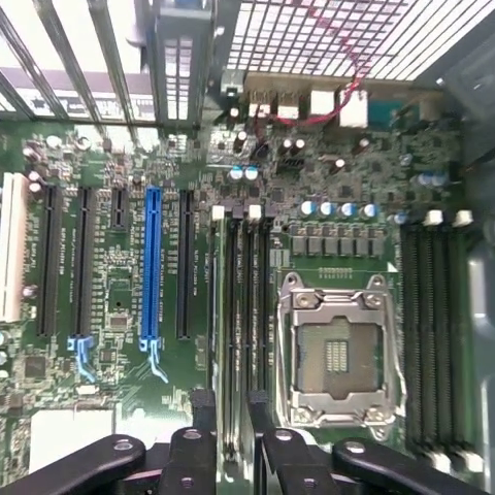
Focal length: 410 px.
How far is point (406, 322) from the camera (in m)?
0.262
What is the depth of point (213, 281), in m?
0.255
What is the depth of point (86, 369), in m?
0.240
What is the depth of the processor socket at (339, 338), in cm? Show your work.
Actual size ≈ 8.4 cm
Opposite edges: (338, 426), (341, 290)
Size in pixels = √((341 − 338)² + (426 − 290)²) = 136 px
Distance = focal length × actual size / size in pixels = 410 × 8.4 / 136 = 25.3 cm
